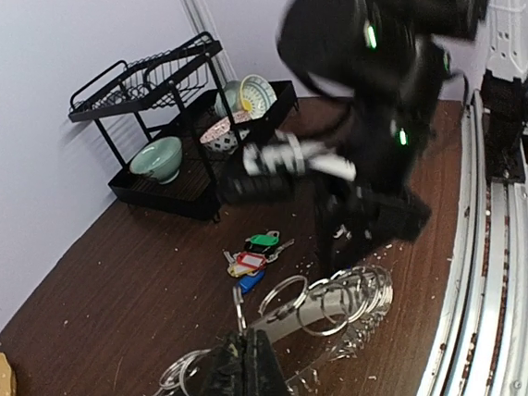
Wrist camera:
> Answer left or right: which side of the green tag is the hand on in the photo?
left
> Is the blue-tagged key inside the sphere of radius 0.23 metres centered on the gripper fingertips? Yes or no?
No
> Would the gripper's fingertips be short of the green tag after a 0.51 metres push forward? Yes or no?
No
